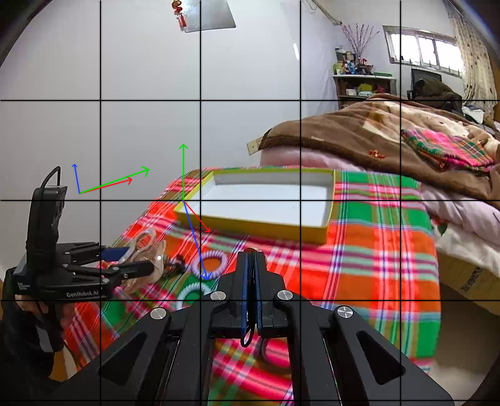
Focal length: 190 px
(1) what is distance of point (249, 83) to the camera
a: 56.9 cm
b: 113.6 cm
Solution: b
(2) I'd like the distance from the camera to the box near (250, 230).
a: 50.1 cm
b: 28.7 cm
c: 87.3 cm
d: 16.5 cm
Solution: b
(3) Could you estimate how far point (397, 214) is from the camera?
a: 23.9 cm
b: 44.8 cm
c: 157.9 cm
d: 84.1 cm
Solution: a
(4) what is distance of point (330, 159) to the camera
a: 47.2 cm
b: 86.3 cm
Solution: a
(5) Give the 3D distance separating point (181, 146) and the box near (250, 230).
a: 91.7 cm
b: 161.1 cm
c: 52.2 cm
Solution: a
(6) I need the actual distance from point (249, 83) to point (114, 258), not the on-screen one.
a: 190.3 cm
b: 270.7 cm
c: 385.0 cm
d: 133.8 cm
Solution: d
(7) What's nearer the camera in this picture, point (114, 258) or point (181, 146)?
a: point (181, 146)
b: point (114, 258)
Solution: b
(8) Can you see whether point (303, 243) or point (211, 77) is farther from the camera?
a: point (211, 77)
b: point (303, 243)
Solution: a
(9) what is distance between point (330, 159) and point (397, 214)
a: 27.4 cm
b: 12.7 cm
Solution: a
